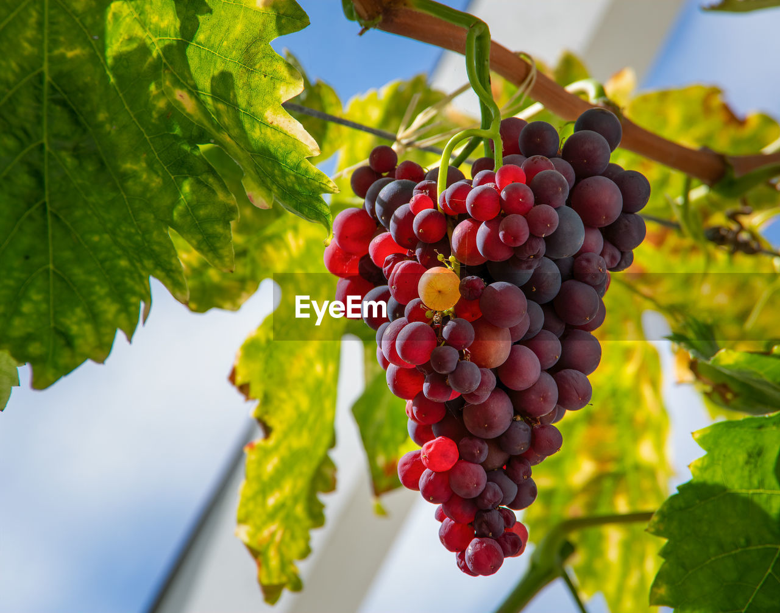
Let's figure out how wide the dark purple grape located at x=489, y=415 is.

0.7 inches

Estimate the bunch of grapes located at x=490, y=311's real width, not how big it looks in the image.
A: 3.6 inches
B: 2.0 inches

A: 3.6 inches

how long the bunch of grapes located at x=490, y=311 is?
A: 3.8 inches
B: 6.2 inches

B: 6.2 inches

